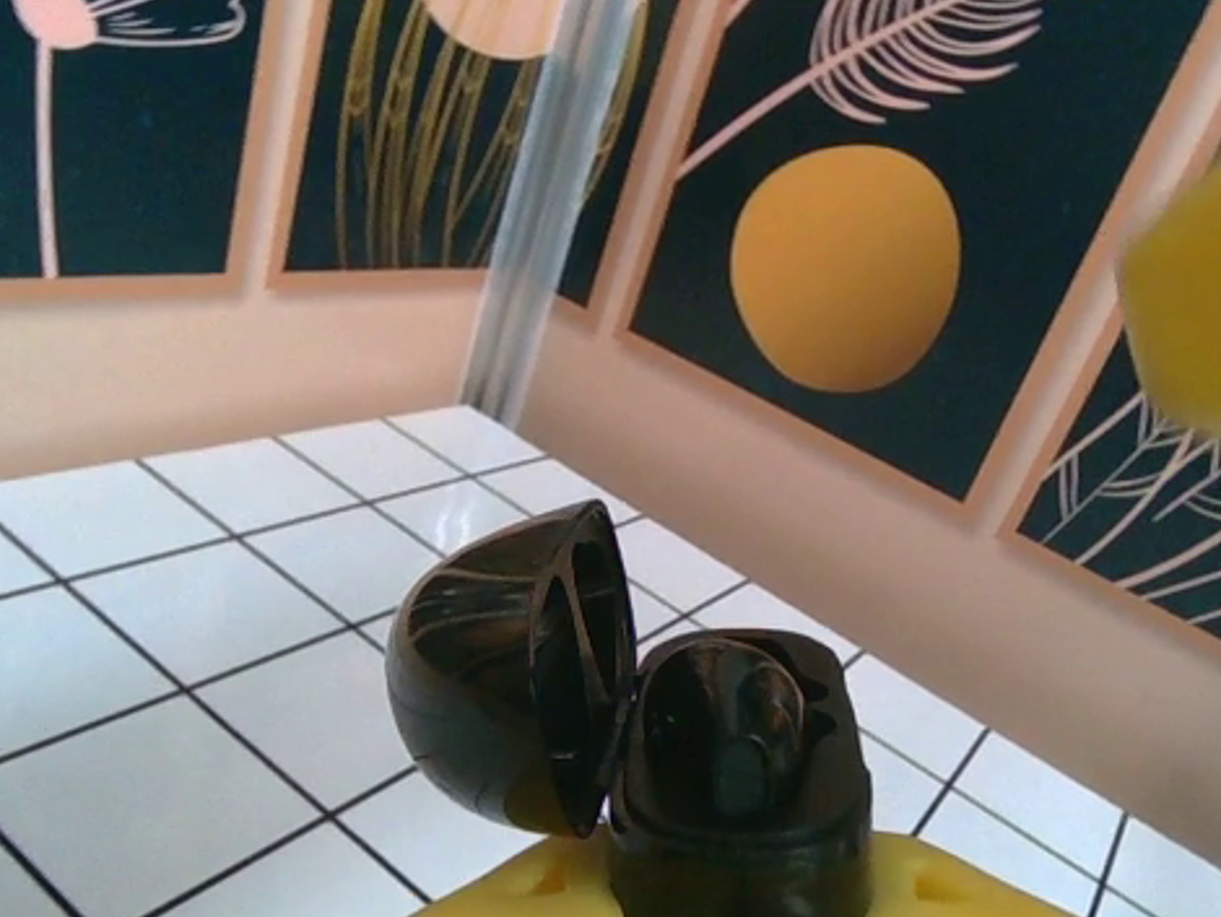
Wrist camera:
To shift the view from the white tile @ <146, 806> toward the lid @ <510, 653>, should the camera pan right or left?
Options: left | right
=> right
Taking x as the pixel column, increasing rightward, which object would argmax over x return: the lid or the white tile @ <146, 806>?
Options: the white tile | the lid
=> the lid
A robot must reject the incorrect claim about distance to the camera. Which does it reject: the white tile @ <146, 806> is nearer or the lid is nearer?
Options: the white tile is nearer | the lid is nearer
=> the white tile is nearer
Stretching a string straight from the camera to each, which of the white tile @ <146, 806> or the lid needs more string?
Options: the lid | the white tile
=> the white tile
